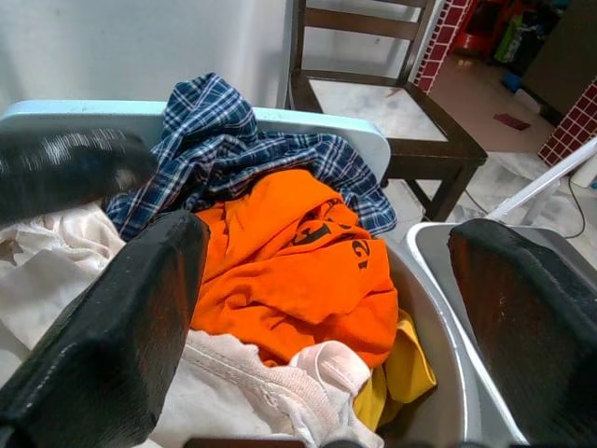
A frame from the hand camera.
(1) Report the depth value at the round grey laundry basket seen at (438, 392). (Unit: cm) Digits only.
Solution: 27.5
(2) Report the depth value at the surface at (208, 142). (Unit: cm) Digits only.
Solution: 27.3
(3) Report the depth value at the surface at (289, 237). (Unit: cm) Digits only.
Solution: 23.7
